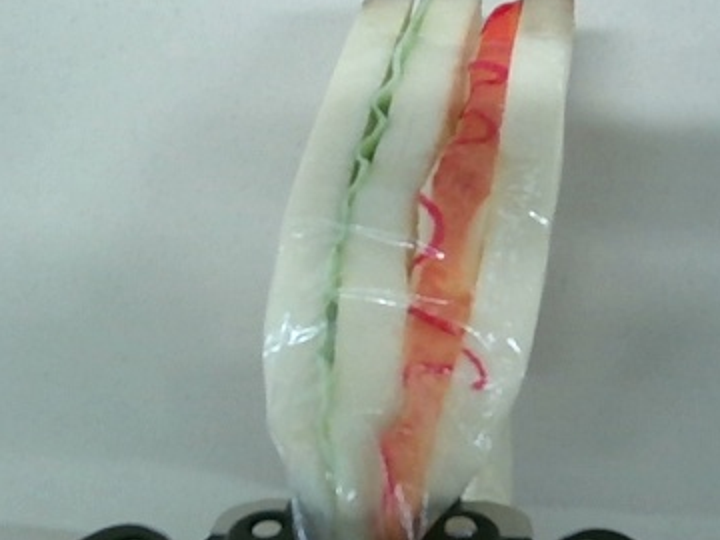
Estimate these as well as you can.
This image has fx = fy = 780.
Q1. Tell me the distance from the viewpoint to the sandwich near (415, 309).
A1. It's 12.3 cm away.

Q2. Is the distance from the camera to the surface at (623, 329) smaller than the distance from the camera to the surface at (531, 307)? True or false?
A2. false

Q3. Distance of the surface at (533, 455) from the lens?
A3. Roughly 24.8 cm from the viewpoint.

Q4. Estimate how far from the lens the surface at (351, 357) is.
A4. Looks like 12.1 cm.

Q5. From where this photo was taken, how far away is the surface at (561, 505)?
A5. About 25.3 cm.

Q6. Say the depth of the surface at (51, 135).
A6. Approximately 23.2 cm.

